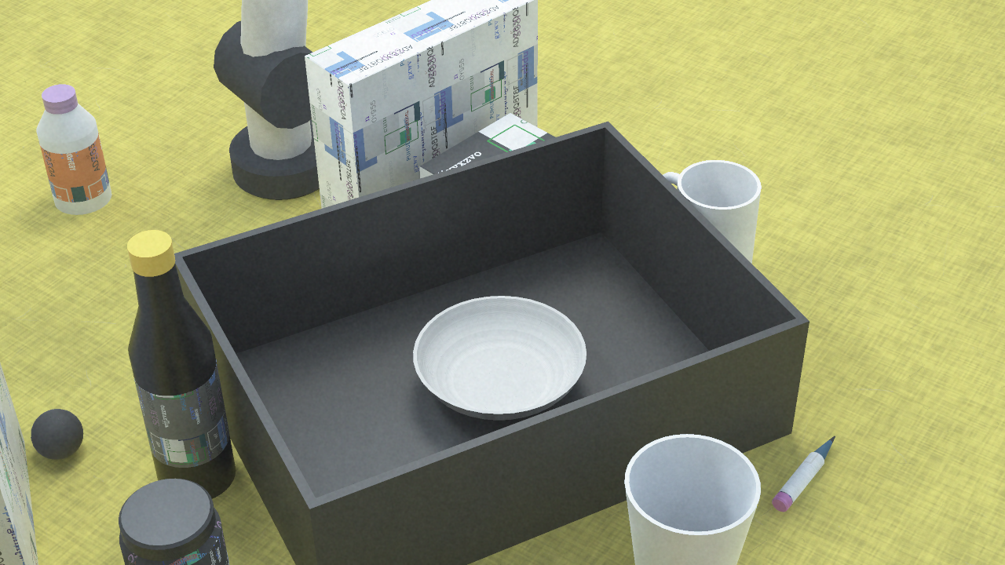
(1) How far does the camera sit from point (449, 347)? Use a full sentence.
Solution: In this image, the depth of point (449, 347) is roughly 1.27 metres.
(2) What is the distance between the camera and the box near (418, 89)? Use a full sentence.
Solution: Judging by eye, the box near (418, 89) is 1.36 metres from the camera.
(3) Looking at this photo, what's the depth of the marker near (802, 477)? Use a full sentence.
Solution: Measured from the camera, the marker near (802, 477) is 1.16 metres away.
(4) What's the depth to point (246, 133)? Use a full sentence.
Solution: The picture puts point (246, 133) at a depth of 1.48 metres.
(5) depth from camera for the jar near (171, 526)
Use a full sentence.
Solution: Looking through the camera, the jar near (171, 526) is about 0.98 metres away.
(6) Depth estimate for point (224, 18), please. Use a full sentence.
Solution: The picture puts point (224, 18) at a depth of 1.72 metres.
